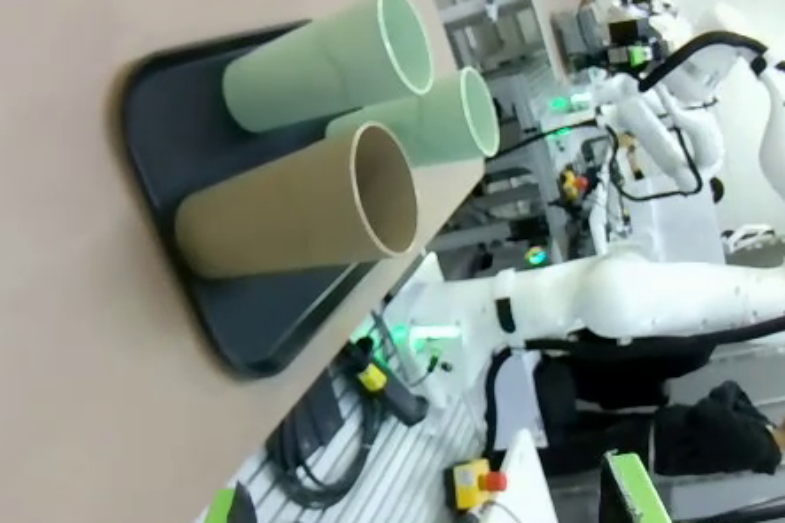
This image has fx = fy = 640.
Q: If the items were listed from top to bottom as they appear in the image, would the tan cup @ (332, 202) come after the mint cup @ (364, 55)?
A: yes
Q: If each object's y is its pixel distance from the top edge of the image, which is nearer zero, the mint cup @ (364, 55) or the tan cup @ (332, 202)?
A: the mint cup
